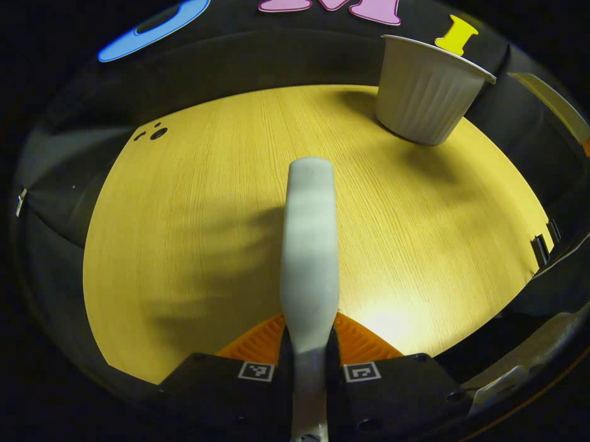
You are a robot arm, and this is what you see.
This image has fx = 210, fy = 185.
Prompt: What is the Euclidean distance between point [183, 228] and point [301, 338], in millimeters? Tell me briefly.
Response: It comes to 226 millimetres.

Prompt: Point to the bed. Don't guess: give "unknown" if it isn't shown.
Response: unknown

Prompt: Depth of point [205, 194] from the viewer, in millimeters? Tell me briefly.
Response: Looks like 275 millimetres.

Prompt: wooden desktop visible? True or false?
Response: True

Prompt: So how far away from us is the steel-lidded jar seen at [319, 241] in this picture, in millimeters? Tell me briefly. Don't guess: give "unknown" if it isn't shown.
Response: unknown

